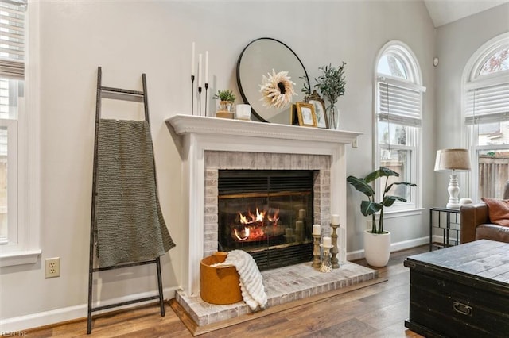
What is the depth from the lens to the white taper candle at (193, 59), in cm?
250.4
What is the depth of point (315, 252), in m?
2.975
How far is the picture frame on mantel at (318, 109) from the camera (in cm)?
309.8
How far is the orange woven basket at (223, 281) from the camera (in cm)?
222.5
